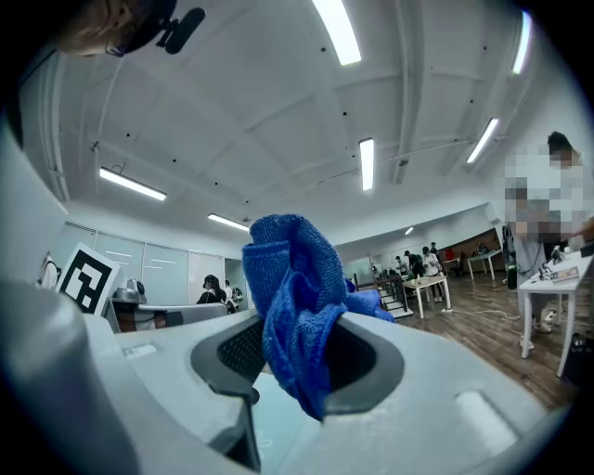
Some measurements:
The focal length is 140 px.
Give the 3D distance separating the point at (220, 259) and the point at (264, 149). (in feet)
=> About 10.5ft.
The point at (226, 220) or the point at (382, 261): which one is nearer the camera?
=> The point at (226, 220).
is the point at (175, 206) closer than 20ft to the camera
=> Yep.
Depth reading at the point at (264, 149) (feet)?
=> About 7.8ft.
What's the depth to the point at (305, 206) (feet)?
=> About 14.0ft.
What distance is there between the point at (382, 261) and the point at (305, 206) (feet)?
=> About 11.8ft.
please estimate depth for the point at (309, 199)
(in feet)
=> About 13.0ft.
Quick one: depth of the point at (220, 259) (feet)?
=> About 12.6ft.
